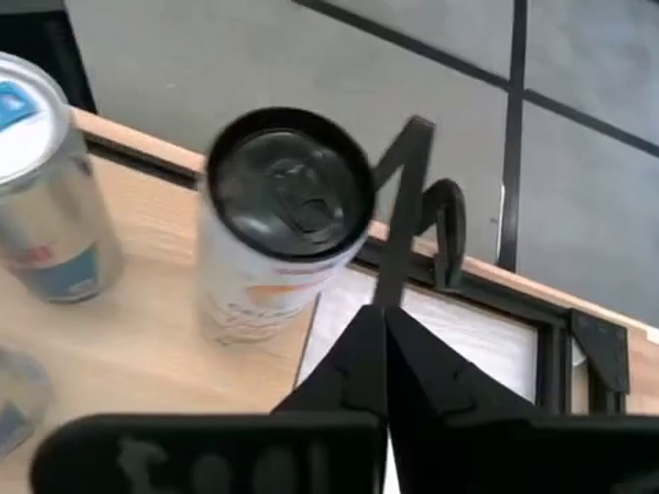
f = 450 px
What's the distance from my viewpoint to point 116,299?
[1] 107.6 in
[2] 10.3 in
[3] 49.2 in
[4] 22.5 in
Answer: [2]
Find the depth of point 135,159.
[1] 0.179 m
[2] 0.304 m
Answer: [2]
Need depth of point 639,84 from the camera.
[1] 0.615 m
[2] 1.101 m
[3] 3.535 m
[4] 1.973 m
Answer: [4]
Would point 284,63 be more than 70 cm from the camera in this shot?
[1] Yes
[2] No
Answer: [1]
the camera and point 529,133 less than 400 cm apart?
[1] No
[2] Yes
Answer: [2]
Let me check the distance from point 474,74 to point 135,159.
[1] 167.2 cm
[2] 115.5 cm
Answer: [1]
